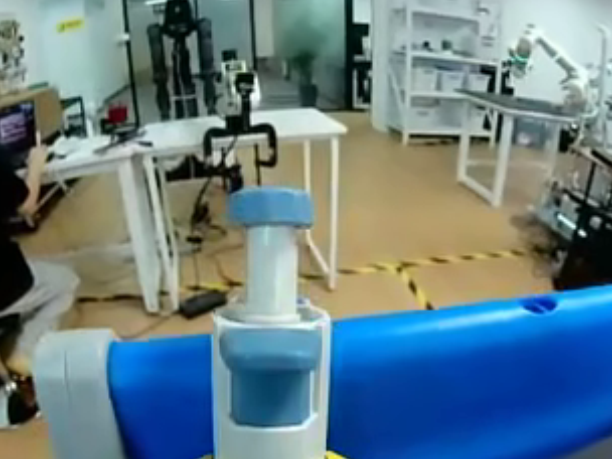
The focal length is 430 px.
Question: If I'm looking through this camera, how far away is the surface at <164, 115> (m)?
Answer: 2.79 metres

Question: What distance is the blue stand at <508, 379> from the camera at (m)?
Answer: 0.12 metres

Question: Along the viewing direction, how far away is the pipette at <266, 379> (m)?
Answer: 0.08 metres

